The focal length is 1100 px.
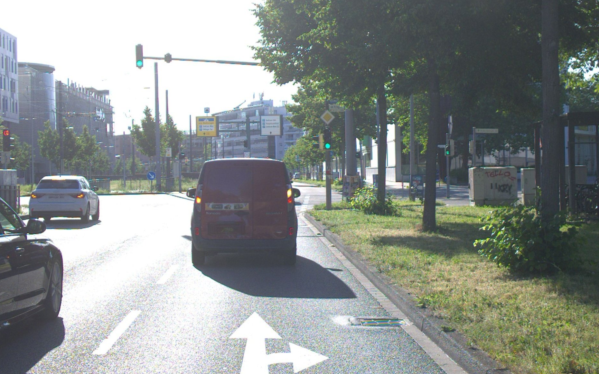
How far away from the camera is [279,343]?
34.6 feet

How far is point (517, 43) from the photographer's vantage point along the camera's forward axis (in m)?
22.2

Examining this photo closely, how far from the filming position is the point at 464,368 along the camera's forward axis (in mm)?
9023

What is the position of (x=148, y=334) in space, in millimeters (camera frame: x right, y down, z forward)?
(-1521, 1475, 11092)

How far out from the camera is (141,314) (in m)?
12.5

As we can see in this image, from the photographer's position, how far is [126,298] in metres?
14.1

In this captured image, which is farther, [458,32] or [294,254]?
[458,32]

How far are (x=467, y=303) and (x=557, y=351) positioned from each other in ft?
11.5

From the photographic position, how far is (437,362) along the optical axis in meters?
9.57

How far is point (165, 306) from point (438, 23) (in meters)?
8.91

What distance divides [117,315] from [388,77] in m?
20.5

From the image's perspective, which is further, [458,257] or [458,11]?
[458,11]

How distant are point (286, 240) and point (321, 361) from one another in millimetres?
7857

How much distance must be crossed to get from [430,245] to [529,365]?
12145mm

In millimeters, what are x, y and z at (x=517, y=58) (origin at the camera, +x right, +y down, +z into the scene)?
(4343, -2543, 22000)

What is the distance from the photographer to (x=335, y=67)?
32.0 m

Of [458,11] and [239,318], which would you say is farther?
[458,11]

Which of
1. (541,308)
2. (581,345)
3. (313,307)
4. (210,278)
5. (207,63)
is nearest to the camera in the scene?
(581,345)

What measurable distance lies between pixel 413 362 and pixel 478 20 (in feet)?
38.6

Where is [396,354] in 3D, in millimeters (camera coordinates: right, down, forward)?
(873, 1501, 9938)

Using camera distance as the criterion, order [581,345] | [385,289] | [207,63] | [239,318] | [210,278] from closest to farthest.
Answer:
[581,345]
[239,318]
[385,289]
[210,278]
[207,63]

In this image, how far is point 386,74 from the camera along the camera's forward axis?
31.8 m

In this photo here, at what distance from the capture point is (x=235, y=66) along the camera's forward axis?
4066 centimetres
